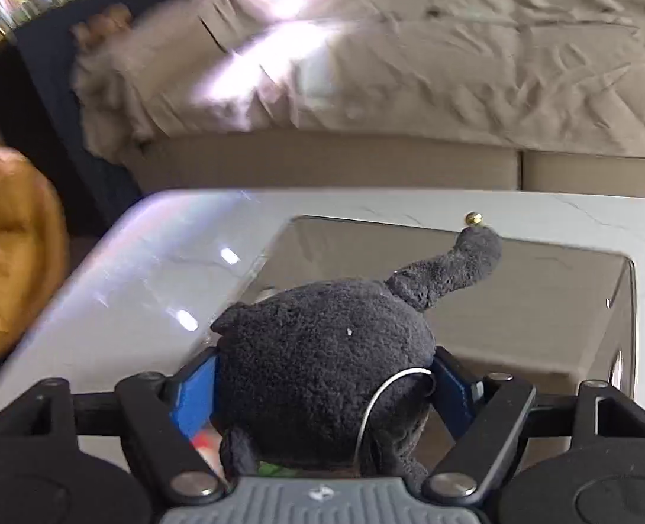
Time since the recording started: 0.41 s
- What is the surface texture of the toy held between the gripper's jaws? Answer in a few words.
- Soft and fuzzy
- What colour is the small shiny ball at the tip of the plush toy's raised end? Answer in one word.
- Gold
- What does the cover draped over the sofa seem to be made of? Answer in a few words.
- Wrinkled fabric
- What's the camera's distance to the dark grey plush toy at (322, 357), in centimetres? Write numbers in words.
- Twelve centimetres
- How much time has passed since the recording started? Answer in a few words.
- 0.41 s
